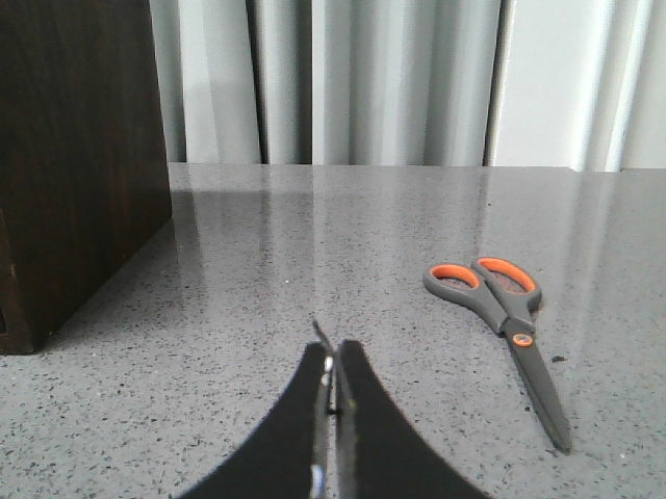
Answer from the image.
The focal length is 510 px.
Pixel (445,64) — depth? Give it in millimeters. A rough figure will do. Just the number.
709
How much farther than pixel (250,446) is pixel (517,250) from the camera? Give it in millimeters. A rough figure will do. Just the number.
376
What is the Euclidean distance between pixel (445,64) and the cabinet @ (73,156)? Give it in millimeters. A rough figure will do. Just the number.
534
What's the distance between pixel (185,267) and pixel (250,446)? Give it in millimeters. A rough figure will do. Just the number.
351
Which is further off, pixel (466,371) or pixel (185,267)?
pixel (185,267)
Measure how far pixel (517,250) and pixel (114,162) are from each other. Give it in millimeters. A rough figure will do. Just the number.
339
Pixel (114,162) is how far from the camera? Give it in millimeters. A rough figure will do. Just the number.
384
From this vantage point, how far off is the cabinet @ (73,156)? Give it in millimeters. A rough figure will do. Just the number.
324
